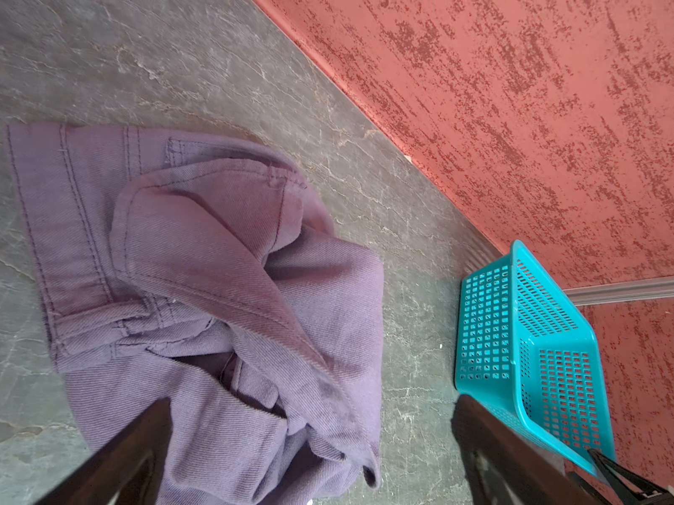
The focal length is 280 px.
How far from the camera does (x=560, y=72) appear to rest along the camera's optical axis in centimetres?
40.3

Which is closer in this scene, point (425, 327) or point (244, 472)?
point (244, 472)

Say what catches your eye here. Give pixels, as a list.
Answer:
- teal mesh basket (485, 323)

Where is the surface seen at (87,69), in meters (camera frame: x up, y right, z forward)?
(0.153, -0.221, 0.232)

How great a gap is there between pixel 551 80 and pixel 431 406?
454 millimetres

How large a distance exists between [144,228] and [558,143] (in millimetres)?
589

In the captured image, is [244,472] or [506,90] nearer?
[244,472]

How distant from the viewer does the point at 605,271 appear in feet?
2.385

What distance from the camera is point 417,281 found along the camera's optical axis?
0.467m

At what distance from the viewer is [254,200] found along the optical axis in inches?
8.08

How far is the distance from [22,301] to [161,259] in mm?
101

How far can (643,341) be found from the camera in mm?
709

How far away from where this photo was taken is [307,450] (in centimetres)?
23.9

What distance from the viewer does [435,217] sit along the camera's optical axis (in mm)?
551

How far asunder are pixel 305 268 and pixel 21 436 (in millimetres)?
206

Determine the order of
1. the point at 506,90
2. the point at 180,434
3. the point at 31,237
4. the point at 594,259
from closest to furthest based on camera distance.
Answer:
the point at 31,237, the point at 180,434, the point at 506,90, the point at 594,259

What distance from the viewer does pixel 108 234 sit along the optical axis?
19.1 centimetres

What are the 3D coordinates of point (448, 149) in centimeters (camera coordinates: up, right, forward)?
(17.8, 20.2, 53.9)
